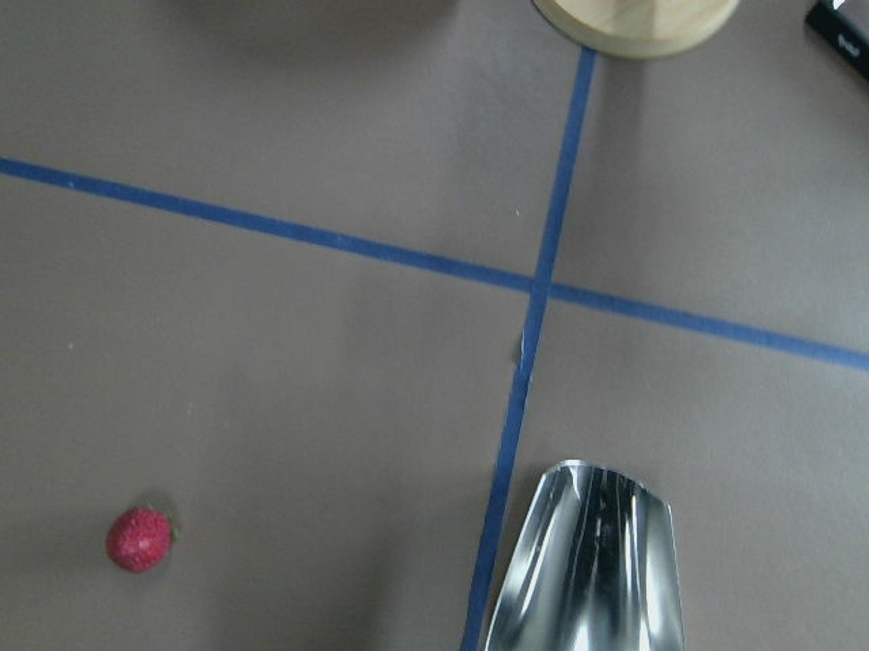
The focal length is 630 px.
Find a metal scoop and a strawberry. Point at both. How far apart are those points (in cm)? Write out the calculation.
Metal scoop: pixel (592, 582), depth ≈ 33.2 cm
Strawberry: pixel (140, 536), depth ≈ 32.1 cm
Difference in the image plane ≈ 23.6 cm
Depth difference = 33.2 − 32.1 = 1.1 cm
Distance = √(difference in the image plane² + depth difference²) = √(23.6² + 1.1²) = 23.6 cm
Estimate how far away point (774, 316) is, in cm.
37.3
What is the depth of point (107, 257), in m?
0.370
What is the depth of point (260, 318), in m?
0.366
